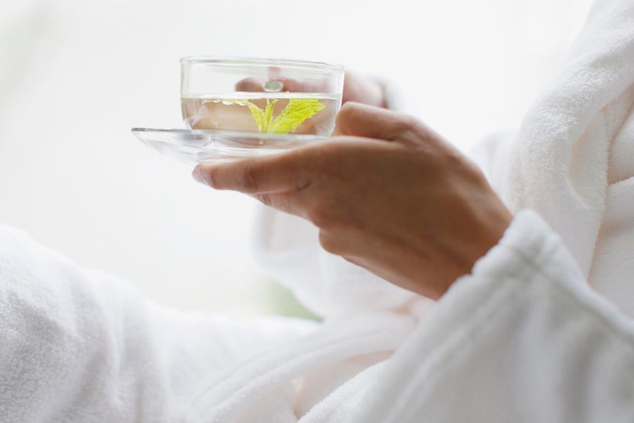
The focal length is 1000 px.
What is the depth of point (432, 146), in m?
0.523
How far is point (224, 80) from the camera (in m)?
0.600
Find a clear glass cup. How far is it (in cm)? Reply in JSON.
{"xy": [260, 94], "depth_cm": 57.5}
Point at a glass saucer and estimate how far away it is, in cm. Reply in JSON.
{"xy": [219, 142], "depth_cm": 56.8}
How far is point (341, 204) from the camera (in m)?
0.514
